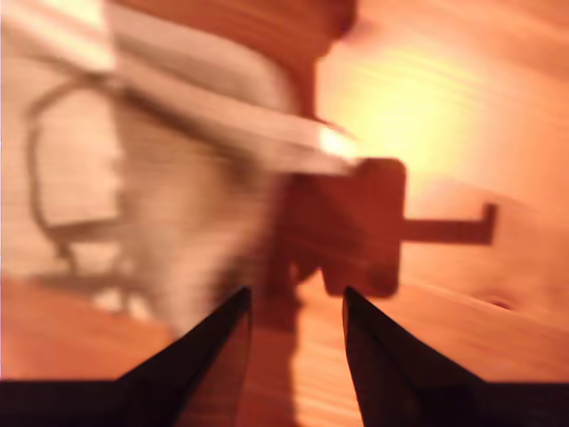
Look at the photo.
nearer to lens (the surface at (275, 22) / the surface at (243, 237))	The surface at (275, 22).
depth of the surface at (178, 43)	16 centimetres.
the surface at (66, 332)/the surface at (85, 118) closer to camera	The surface at (85, 118).
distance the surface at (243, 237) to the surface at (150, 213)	4 centimetres.
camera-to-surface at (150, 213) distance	18 centimetres.
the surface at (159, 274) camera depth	19 centimetres.
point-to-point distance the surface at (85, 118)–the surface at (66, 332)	11 centimetres.
